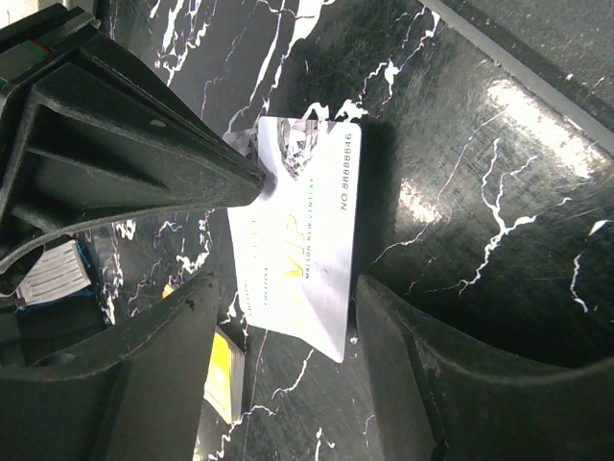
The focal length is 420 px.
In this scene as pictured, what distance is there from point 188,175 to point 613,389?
140 millimetres

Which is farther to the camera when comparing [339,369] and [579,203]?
[339,369]

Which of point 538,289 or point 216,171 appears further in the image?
point 216,171

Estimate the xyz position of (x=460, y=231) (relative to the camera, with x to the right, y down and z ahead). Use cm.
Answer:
(4.4, 0.0, 12.1)

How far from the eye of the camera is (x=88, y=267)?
474 mm

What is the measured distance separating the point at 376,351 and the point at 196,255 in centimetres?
16.6

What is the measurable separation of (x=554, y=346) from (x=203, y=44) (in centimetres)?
19.8

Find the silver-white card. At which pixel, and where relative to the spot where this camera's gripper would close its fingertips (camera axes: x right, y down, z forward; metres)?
[301,240], offset (0.006, -0.015, 0.009)

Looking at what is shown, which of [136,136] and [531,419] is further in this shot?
[136,136]

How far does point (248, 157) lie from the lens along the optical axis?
176 mm

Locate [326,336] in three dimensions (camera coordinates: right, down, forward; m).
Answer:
(0.007, 0.041, 0.159)

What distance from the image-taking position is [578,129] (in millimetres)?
95

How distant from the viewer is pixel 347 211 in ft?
0.453

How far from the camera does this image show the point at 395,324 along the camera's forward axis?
0.321 ft

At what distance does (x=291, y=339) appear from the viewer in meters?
0.195

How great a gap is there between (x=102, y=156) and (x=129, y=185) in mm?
15

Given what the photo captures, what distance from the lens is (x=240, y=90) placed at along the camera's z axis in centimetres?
19.2

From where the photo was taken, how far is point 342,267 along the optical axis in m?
0.146
